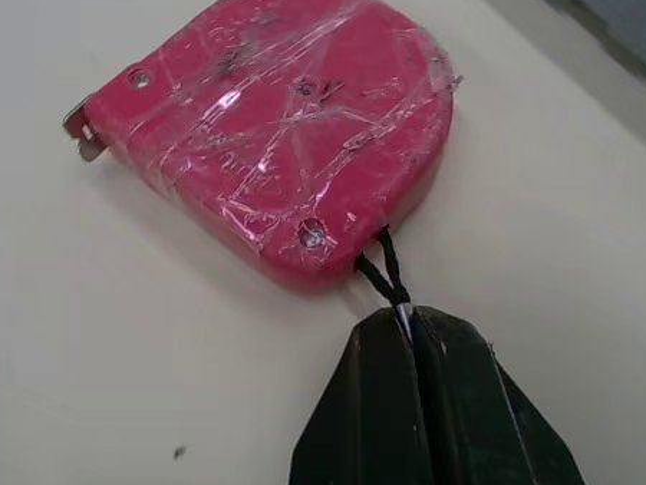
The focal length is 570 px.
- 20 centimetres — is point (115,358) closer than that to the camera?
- Yes
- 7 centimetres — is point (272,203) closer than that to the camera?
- No
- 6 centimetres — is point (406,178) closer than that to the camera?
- No
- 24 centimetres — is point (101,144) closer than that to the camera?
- Yes
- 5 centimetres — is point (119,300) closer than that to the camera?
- No
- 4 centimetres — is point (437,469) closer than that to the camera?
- No
